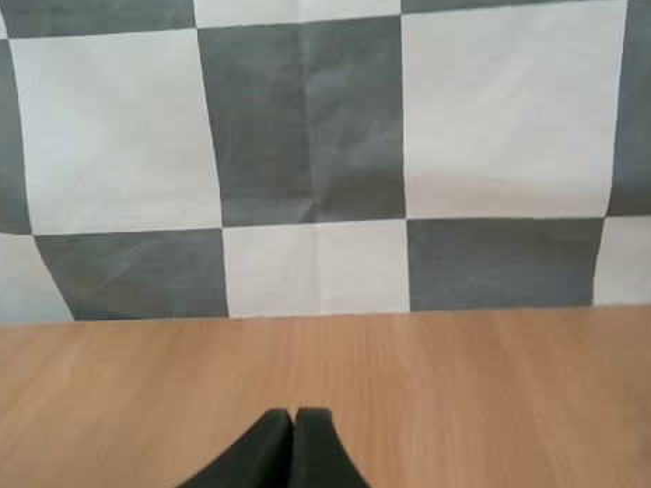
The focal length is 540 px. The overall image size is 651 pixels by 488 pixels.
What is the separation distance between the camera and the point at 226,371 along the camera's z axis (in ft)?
1.312

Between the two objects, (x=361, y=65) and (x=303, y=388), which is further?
(x=361, y=65)

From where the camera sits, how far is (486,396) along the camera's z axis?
349 millimetres

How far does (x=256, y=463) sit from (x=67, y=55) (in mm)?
444

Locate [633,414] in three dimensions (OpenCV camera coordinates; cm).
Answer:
(19.4, 10.7, 32.2)

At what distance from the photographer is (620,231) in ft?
1.364

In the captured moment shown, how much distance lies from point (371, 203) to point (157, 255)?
0.188m

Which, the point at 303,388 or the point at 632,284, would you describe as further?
the point at 632,284

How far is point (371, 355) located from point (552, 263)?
6.66 inches

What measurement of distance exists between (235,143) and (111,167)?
0.107m

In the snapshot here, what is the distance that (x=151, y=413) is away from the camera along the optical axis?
362 mm

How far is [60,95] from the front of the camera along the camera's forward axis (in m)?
0.452

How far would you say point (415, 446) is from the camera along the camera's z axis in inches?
12.32

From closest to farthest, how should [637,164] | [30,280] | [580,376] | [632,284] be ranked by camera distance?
[580,376] < [637,164] < [632,284] < [30,280]

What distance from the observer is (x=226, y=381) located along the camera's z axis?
0.389 meters

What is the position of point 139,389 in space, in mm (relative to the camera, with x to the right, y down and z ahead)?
(-132, 104, 386)

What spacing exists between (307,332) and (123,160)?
0.677 ft

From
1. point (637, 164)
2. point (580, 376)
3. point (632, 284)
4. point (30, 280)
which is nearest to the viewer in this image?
point (580, 376)

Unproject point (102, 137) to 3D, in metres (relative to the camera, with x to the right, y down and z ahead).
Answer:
(-0.180, -0.086, 0.457)

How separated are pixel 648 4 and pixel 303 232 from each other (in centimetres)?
29.9

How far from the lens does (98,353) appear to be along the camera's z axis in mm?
436

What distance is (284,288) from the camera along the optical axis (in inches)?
18.45

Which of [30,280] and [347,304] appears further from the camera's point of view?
[30,280]
